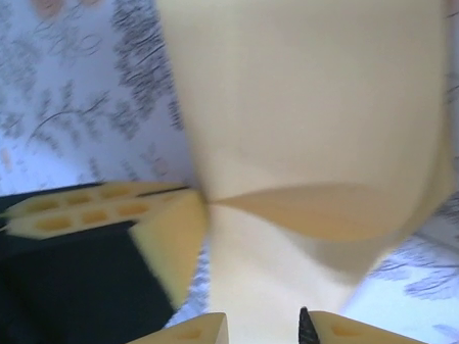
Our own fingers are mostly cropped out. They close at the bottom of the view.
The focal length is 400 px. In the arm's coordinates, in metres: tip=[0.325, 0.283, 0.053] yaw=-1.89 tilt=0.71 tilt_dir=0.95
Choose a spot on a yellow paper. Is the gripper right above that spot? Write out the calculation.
Yellow paper: pixel (305, 37)
Going straight down, the gripper lands at: (346, 267)
Gap right in the picture: about -0.015 m
Gap up in the picture: about 0.068 m
Picture right, in the arm's axes = (cos(yaw), sin(yaw)) = (cos(-1.89), sin(-1.89)) = (-0.314, -0.949)
Picture up, in the arm's axes = (-sin(yaw), cos(yaw)) = (0.949, -0.314)
Move = gap right * picture right + gap up * picture up = -0.015 * (-0.314, -0.949) + 0.068 * (0.949, -0.314) = (0.069, -0.007) m
Goal = tip + move = (0.325, 0.283) + (0.069, -0.007) = (0.394, 0.276) m
Distance to move = sqrt(0.069^2 + (-0.007)^2) = 0.069 m
Lined up (within 0.02 m)? 0.069 >= 0.02, so no
